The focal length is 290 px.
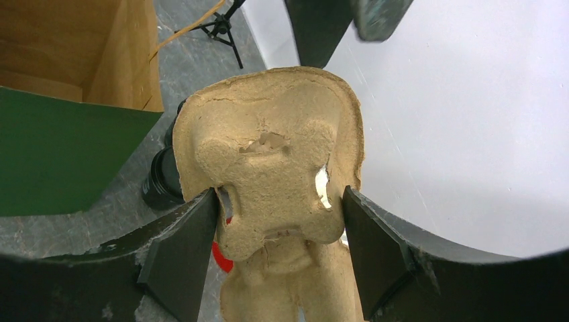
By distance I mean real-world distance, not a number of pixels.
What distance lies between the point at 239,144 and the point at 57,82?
0.46 m

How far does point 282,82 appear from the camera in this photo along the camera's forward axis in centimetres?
14.5

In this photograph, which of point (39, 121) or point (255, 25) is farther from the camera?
point (255, 25)

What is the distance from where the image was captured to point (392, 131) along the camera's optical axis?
0.69 metres

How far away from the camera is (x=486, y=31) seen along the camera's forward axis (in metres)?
0.56

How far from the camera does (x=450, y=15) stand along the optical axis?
0.59 m

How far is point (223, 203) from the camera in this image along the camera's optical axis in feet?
0.44

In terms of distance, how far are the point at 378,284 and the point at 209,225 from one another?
0.239 ft

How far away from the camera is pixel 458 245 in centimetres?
7.8

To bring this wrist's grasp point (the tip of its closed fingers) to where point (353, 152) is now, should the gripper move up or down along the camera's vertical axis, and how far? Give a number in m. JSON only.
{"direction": "up", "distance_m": 0.022}

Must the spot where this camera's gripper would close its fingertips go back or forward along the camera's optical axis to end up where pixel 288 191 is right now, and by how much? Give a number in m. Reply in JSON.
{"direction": "back", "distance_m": 0.023}

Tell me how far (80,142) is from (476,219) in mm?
684

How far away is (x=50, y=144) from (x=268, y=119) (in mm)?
199

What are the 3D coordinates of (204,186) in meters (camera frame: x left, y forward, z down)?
(0.042, 0.155, 0.013)

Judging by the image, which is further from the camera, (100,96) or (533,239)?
(533,239)

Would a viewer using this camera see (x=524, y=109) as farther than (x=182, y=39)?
No

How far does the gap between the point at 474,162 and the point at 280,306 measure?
1.922 ft

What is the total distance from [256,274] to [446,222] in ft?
1.97

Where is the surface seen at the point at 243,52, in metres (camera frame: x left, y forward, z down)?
(0.111, 0.824, -0.311)

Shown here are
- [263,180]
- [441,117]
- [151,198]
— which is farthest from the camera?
[441,117]

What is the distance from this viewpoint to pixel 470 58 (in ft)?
1.90

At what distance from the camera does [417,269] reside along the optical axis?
67 mm

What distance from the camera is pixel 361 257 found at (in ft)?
0.37

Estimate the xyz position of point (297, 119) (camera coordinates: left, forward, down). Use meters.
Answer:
(-0.006, 0.122, -0.018)

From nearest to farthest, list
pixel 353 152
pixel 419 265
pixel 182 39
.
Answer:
pixel 419 265 → pixel 353 152 → pixel 182 39

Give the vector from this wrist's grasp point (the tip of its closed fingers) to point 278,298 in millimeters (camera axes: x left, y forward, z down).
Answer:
(1, 16, 61)

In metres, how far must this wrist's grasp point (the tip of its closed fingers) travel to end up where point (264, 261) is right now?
0.04
